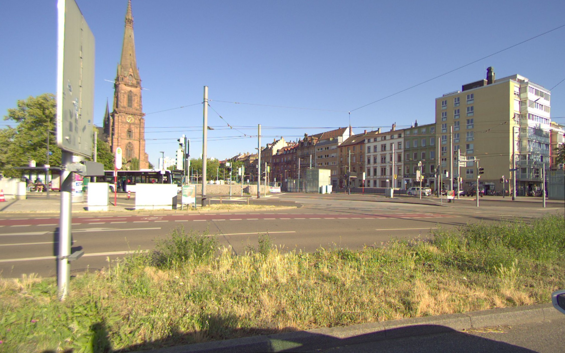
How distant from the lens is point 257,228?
9.25m

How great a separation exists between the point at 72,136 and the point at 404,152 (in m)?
84.5

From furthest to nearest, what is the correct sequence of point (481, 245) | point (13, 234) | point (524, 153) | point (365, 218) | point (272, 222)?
point (524, 153)
point (365, 218)
point (272, 222)
point (13, 234)
point (481, 245)

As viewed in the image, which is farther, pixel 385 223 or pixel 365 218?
pixel 365 218

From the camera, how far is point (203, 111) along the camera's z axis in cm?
1772

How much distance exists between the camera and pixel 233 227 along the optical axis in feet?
30.5

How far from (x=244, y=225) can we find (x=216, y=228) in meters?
0.91

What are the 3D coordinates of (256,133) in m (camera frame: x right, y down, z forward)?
(-2.78, -4.33, 28.85)

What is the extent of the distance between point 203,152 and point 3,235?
35.9 ft

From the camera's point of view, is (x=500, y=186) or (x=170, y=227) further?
(x=500, y=186)

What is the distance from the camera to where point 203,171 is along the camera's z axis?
702 inches

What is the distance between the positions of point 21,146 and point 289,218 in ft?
252

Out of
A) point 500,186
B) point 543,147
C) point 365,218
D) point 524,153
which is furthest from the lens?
point 543,147

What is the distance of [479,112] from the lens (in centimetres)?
6294

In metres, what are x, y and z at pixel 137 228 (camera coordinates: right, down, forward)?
(-4.47, 1.46, 8.78)

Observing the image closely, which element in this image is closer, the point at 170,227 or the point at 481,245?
the point at 481,245

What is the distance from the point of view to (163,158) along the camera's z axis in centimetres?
3230

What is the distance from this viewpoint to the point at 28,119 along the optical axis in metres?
69.9

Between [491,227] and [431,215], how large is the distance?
746 cm

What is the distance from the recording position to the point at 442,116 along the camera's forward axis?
70742mm

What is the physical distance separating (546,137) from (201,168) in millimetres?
86148

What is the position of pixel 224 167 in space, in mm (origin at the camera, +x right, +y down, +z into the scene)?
(-5791, -1045, 27761)

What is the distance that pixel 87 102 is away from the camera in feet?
12.6
